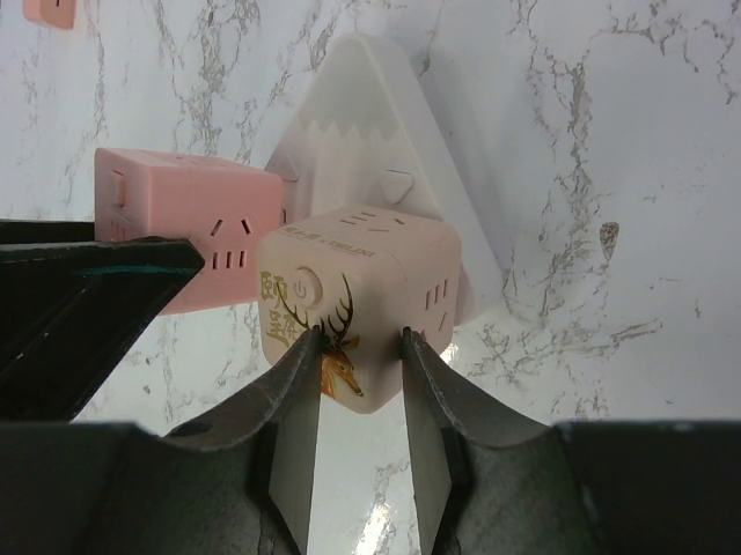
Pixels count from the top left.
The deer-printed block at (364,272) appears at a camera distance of 13.2 cm.
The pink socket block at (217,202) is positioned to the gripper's left.
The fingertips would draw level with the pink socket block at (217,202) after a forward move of 5.8 cm.
